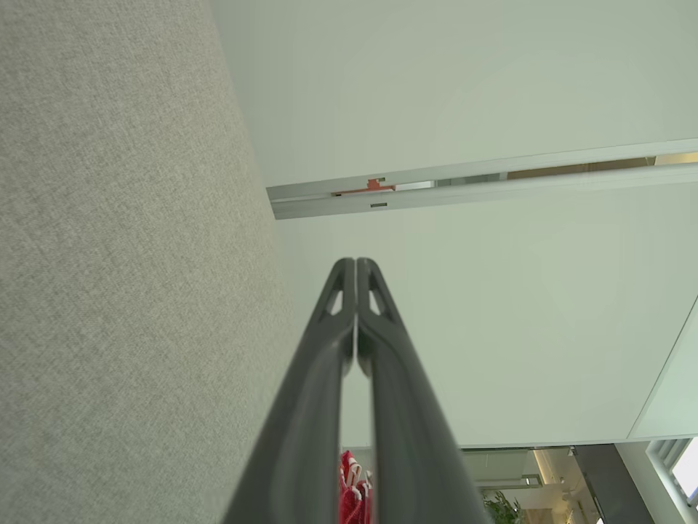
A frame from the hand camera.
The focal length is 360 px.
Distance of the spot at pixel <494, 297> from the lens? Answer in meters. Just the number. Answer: 0.858
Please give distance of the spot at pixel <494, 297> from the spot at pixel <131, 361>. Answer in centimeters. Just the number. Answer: 81.5
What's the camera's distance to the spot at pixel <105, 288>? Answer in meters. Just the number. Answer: 0.176
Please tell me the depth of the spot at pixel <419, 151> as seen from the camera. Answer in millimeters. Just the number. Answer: 687
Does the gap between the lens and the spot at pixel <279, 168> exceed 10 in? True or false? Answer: true
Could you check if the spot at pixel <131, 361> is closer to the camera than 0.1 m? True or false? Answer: false
